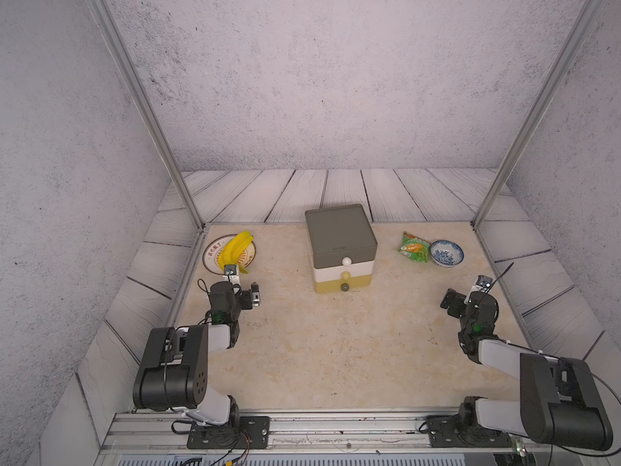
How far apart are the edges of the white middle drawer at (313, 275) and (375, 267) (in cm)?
20.1
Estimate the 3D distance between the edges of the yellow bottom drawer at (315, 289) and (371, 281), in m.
0.195
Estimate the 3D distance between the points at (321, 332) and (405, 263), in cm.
41.6
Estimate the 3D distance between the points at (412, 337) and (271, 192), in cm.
73.5
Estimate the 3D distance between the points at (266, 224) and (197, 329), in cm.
79.7
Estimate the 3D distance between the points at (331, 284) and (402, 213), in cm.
48.4
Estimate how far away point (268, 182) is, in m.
1.122
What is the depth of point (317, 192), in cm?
115.5
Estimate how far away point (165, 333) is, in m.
0.498
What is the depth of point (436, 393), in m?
0.813
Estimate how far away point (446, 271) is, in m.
1.077
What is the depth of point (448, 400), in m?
0.803
